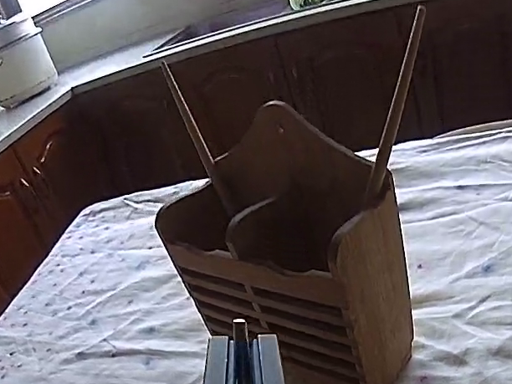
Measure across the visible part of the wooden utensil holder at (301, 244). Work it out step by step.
True size ≈ 17.5 cm
Edges: (202, 187), (411, 327)
Size in the image = √((411 − 202)² + (327 − 187)²) = 252 px
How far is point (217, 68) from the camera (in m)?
1.476
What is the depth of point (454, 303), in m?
0.365
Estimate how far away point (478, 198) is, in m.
0.463
